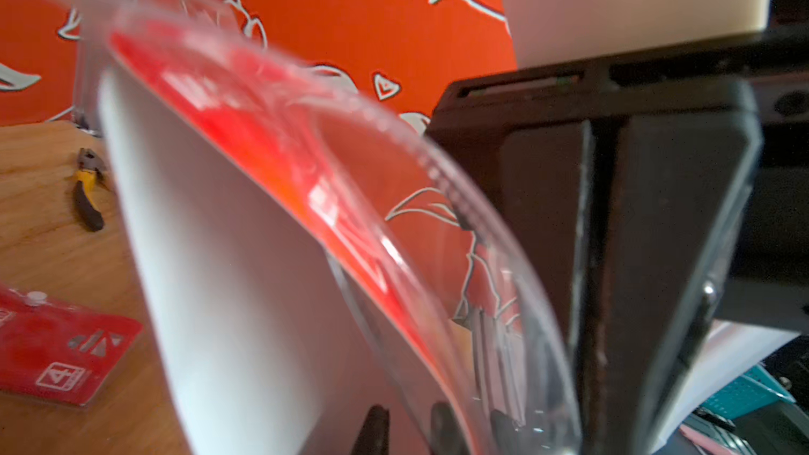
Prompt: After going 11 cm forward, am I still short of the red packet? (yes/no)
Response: Yes

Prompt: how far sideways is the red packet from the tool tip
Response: Left by 29.3 cm

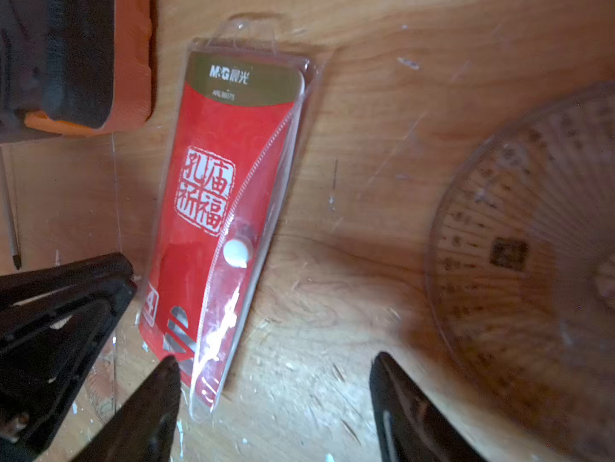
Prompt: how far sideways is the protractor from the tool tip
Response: Right by 8.0 cm

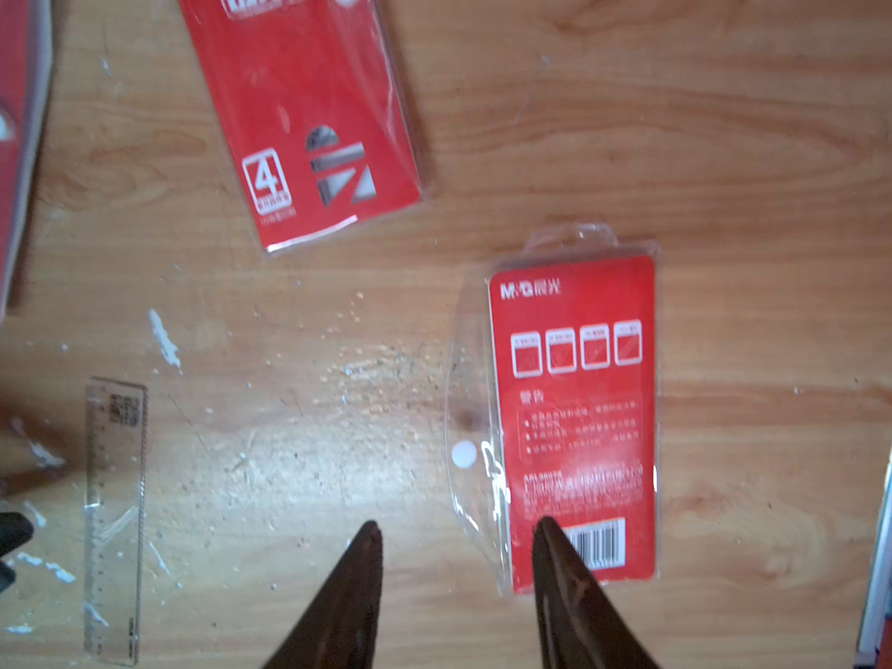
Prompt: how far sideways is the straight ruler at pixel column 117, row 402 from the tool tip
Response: Left by 17.5 cm

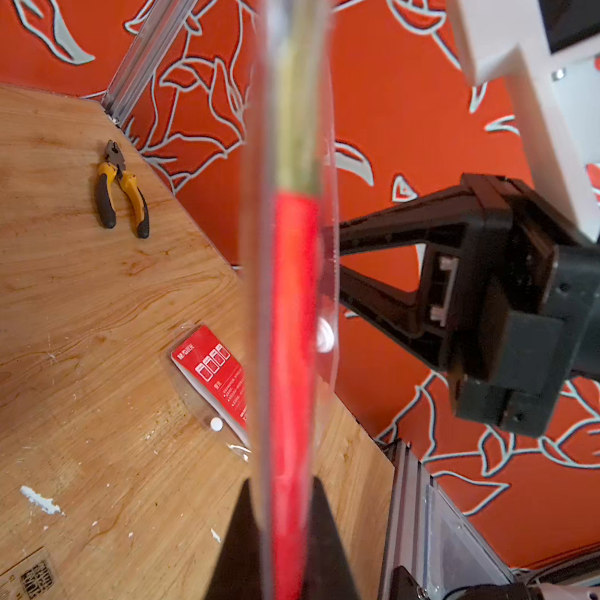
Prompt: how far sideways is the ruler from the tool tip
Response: Left by 14.5 cm

